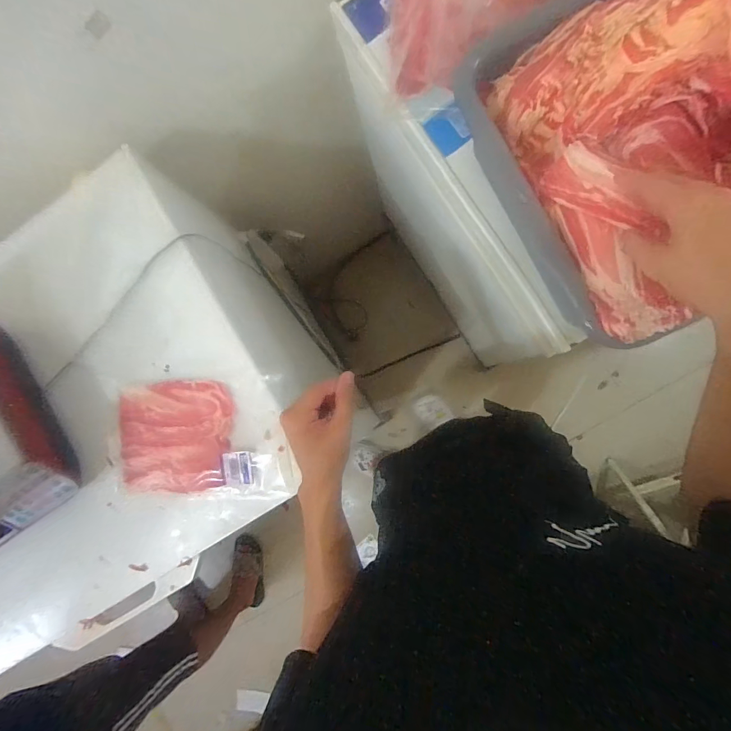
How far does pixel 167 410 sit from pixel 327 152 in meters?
0.983

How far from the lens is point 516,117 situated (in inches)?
17.25

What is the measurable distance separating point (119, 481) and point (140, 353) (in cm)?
21.3

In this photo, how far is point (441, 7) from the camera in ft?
1.728

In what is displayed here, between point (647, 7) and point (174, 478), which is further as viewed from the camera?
point (174, 478)

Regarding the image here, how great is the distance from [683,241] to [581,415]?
1338mm

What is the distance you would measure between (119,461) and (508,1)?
33.96 inches

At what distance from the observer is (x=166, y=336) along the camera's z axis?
2.128 ft

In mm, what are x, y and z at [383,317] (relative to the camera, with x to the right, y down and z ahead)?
(76, -207, 1666)

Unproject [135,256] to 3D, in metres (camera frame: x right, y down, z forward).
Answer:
(-0.400, -0.189, 0.673)

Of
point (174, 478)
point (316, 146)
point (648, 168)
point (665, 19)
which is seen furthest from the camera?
point (316, 146)

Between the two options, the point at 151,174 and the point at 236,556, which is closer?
the point at 151,174

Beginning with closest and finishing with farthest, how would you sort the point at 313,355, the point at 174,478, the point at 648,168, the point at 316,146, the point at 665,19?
the point at 665,19
the point at 648,168
the point at 174,478
the point at 313,355
the point at 316,146

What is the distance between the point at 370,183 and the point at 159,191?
90.6 centimetres

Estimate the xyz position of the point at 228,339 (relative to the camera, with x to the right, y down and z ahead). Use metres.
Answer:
(-0.216, -0.041, 0.610)

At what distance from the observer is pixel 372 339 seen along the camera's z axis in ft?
5.503

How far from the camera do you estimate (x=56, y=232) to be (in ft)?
2.190

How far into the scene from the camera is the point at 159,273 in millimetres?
640

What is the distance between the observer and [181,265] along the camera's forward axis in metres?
0.618

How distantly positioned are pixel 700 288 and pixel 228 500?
0.646m

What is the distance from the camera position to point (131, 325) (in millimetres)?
672

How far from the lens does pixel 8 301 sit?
2.160ft

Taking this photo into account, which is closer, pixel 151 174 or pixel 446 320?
pixel 151 174
